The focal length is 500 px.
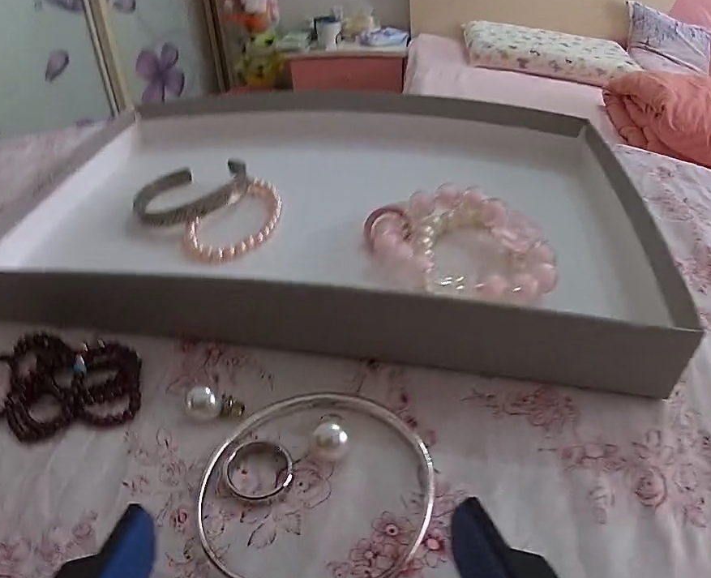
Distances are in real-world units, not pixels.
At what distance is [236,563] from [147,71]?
1.833m

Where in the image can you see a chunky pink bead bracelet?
(468, 246)

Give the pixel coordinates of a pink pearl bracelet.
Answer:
[234,230]

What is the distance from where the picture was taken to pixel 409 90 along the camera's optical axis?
145.3 centimetres

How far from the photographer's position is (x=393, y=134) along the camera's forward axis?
0.319 metres

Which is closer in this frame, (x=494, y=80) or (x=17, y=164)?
(x=17, y=164)

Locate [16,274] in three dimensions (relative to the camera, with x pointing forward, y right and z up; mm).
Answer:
(175, -140, 12)

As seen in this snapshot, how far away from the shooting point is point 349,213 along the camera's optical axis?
251mm

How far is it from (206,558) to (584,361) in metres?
0.133

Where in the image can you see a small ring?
(257, 473)

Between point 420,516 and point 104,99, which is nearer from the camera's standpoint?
point 420,516

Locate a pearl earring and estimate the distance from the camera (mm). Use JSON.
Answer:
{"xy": [331, 438], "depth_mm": 142}

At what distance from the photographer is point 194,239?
0.232m

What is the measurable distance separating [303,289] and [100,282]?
80mm

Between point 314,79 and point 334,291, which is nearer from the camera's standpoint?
point 334,291

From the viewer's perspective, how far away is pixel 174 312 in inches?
6.83

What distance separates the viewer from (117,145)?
12.66 inches

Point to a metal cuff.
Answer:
(184,202)

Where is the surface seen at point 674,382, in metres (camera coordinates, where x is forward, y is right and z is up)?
(0.151, 0.115, -0.027)

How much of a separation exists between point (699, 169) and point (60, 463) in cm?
46.1

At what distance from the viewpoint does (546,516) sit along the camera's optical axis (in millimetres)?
127

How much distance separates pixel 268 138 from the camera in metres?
0.330
